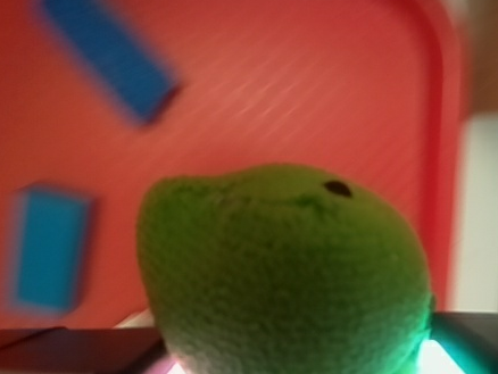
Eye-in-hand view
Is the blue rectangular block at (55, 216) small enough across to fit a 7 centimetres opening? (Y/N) Y
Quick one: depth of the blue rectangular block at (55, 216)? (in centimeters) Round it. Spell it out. Seventeen centimetres
